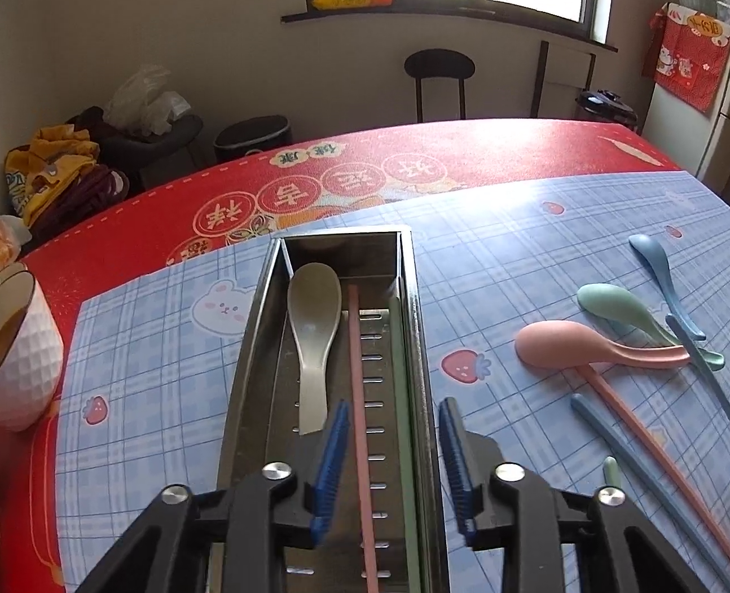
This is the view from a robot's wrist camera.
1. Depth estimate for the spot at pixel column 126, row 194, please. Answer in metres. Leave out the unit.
0.607
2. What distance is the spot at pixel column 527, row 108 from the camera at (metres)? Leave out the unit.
1.255
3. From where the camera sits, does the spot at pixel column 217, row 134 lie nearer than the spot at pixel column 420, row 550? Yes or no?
No
